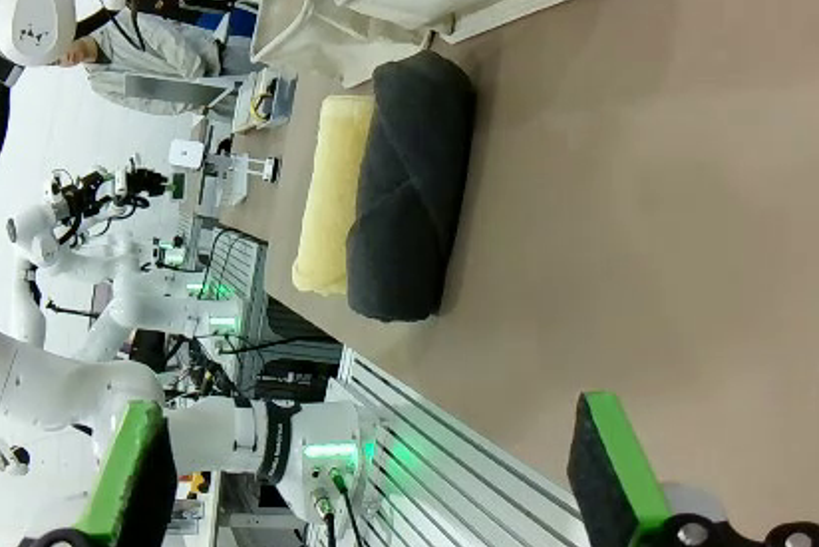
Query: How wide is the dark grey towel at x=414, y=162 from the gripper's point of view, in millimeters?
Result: 84
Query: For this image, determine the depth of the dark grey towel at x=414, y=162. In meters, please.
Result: 0.562
